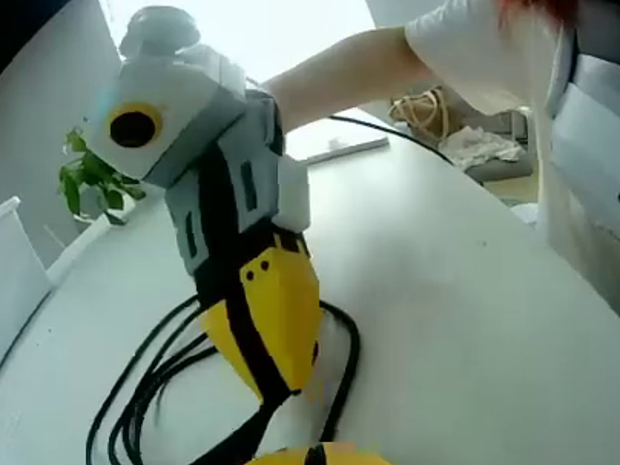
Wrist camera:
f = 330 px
What's the camera depth reading for pixel column 499, row 361? Answer in a sentence.
Answer: Pixel column 499, row 361 appears at a camera distance of 12.4 cm.
what is distance between pixel column 499, row 361 and pixel column 349, row 137
Answer in a sentence.
Answer: From pixel column 499, row 361 to pixel column 349, row 137 it is 48.0 cm.
Can you tell how far pixel column 583, row 339 is from the camera? Answer in a sentence.
Answer: From the viewpoint of this photo, pixel column 583, row 339 is 11.0 cm away.
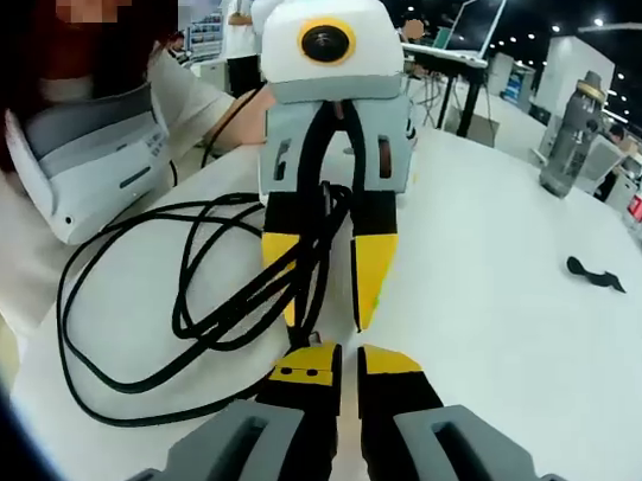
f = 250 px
What's the camera depth reading for pixel column 283, row 17? Answer in a sentence.
Answer: Pixel column 283, row 17 appears at a camera distance of 8.2 cm.
what is distance between pixel column 252, row 269 and pixel column 370, row 193
Answer in a sentence.
Answer: From pixel column 252, row 269 to pixel column 370, row 193 it is 9.4 cm.
Can you tell how far pixel column 332, row 282 is from the camera? Answer in a sentence.
Answer: From the viewpoint of this photo, pixel column 332, row 282 is 16.1 cm away.
